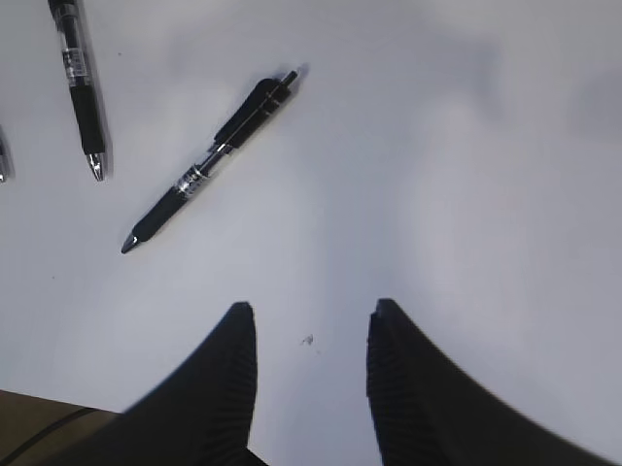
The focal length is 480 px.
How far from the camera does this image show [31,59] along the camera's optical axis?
27.8cm

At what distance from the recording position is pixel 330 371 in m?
0.281

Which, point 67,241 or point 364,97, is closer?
point 364,97

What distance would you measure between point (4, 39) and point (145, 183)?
117mm

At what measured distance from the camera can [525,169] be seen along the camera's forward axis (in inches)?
9.27

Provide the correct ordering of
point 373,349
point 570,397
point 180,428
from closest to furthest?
point 180,428
point 373,349
point 570,397

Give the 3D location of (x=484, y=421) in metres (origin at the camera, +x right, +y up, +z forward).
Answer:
(0.025, -0.030, 0.069)

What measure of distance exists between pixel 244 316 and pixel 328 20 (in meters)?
0.181

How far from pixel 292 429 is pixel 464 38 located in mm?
241

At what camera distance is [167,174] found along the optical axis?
0.276 metres

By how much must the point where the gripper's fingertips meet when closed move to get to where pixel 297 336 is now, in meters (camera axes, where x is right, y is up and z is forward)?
(-0.008, -0.046, 0.159)

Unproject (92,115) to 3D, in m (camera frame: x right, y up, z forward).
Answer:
(-0.124, 0.056, 0.270)

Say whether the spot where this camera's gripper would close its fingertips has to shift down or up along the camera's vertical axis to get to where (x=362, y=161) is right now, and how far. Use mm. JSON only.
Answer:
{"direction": "up", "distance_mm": 53}

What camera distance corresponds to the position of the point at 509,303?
25.1 centimetres

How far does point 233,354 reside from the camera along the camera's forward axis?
91 mm

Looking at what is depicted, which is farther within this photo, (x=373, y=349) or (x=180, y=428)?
(x=373, y=349)

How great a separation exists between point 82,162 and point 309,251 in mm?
146

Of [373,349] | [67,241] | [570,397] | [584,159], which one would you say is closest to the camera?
[373,349]

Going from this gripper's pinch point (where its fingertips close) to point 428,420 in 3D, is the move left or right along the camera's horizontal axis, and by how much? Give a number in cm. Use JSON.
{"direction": "right", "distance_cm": 1.8}

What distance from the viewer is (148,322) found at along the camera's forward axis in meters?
0.300

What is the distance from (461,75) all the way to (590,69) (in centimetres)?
5.7

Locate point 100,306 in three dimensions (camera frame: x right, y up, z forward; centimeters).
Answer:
(-13.5, -5.8, 30.4)

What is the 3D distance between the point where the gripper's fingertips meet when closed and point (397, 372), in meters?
0.036

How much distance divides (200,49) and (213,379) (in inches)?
8.44

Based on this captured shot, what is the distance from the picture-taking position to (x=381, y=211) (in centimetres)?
25.4

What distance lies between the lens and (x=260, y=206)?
0.268 metres

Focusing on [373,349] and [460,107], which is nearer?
[373,349]
